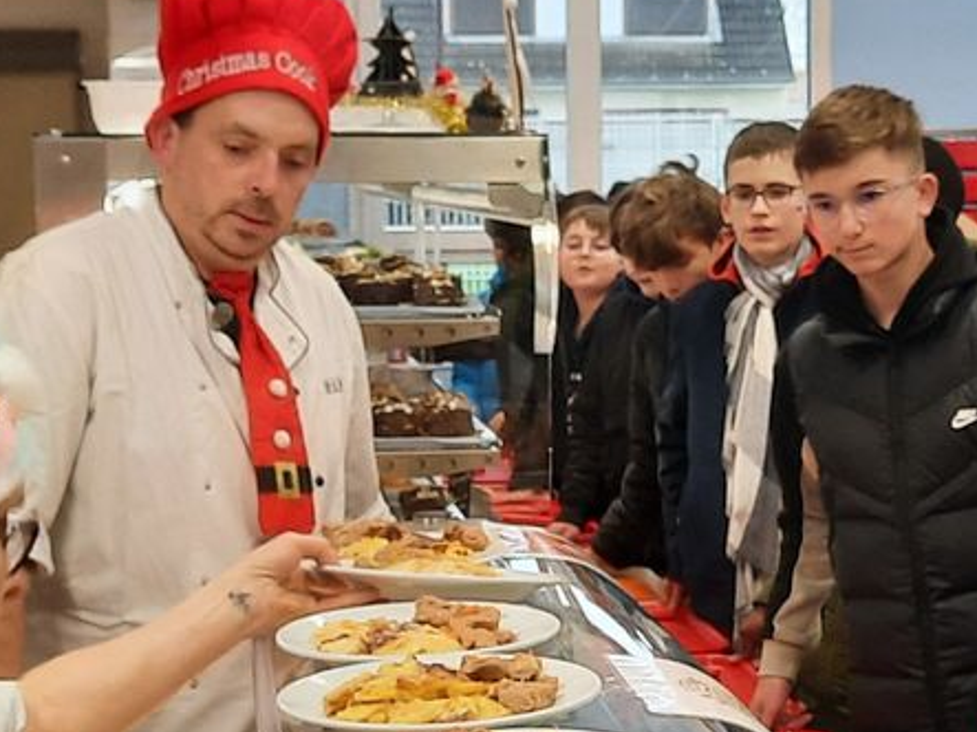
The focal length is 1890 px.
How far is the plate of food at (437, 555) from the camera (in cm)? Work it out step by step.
Edges: (323, 571), (553, 578)
Real span ≈ 32.5 cm
Span in pixels = √((553 − 323)² + (578 − 571)²) = 230 px
Distance = focal length × real span / span in pixels = 1890 × 32.5 / 230 = 267.1 cm
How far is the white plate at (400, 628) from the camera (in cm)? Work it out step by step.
Edges: (275, 641), (557, 617)
Real span ≈ 36.8 cm
Span in pixels = √((557 − 275)² + (641 − 617)²) = 283 px
Distance = focal length × real span / span in pixels = 1890 × 36.8 / 283 = 245.8 cm
